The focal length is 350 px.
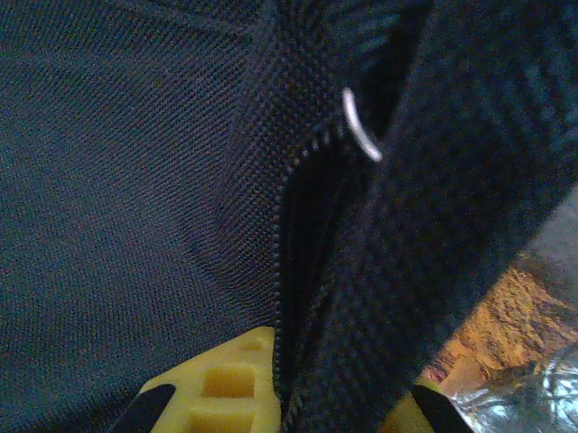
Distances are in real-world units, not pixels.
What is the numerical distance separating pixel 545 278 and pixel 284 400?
0.07 metres

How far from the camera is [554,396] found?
3.45 inches

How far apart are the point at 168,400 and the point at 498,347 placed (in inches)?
3.20

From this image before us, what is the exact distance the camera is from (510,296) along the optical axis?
0.291ft

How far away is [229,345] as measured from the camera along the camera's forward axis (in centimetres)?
8.0

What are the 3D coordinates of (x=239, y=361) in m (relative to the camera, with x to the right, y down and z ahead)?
(-0.011, 0.031, 0.073)

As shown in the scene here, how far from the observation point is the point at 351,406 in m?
0.05

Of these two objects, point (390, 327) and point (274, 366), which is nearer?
point (390, 327)

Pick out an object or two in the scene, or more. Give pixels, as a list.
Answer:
- metal ring [353, 123]
- backpack [135, 180]

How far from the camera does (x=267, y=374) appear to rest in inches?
2.70

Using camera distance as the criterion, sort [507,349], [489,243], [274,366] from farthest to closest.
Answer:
[507,349]
[274,366]
[489,243]

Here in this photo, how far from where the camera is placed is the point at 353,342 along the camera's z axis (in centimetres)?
5.0

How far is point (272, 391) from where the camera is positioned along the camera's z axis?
0.206 feet

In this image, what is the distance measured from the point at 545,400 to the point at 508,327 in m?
0.02

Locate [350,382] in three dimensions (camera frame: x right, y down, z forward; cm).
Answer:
(0.8, 2.4, 5.1)

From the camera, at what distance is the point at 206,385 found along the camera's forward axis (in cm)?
6.6

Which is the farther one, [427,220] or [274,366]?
[274,366]
